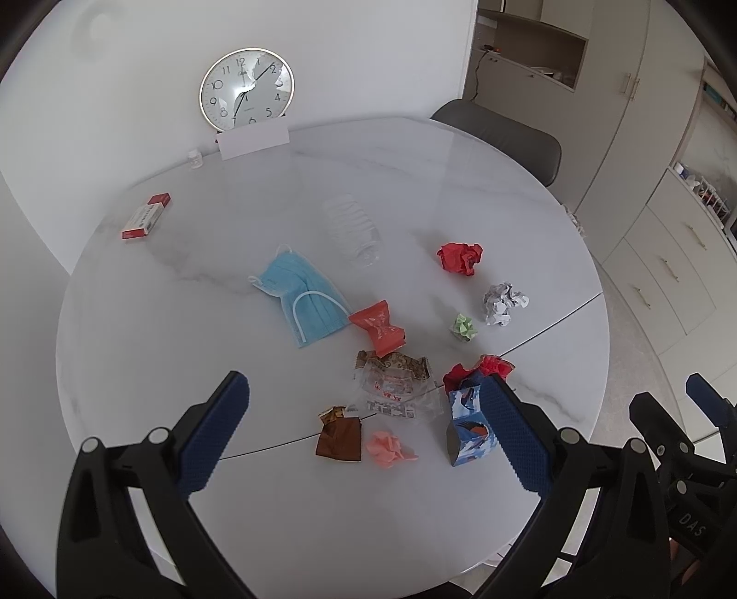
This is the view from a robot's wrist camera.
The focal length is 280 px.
How far is the point at (418, 319) from me, looking through this camera? Give it in centimetres. About 39.3 centimeters
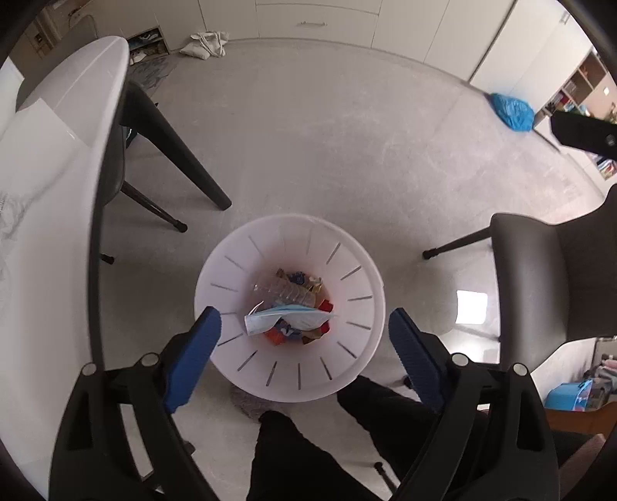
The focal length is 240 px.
How far is the point at (231, 61) from me, looking through this camera? Give it in centimetres. About 113.4 centimeters
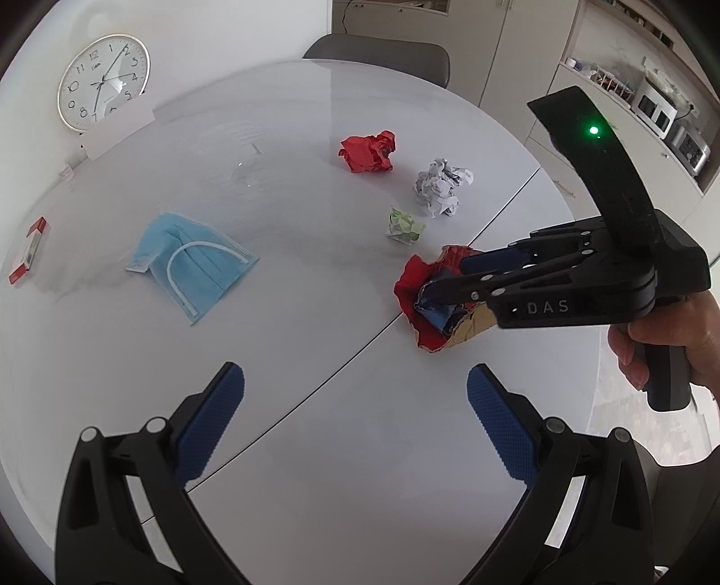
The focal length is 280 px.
How far is the point at (141, 302) from me, looking through this camera? Give it in centimetres. About 22.2 centimeters
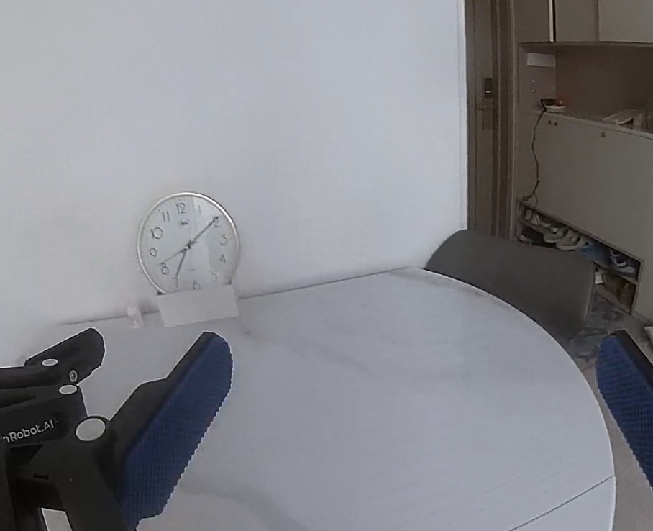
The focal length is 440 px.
How far is the point at (293, 484) from me, looking through this camera? Give it in centimetres. About 60.1 centimeters
